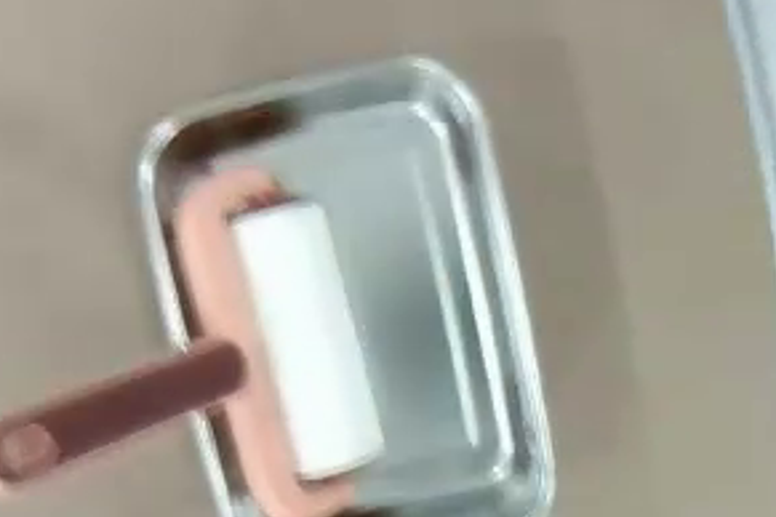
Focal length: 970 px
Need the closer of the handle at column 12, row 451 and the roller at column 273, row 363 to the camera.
the handle
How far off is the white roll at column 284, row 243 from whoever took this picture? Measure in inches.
about 14 inches
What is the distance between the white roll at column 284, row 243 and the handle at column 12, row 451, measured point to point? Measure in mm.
about 133 millimetres
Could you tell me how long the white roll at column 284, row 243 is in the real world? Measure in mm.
about 104 millimetres
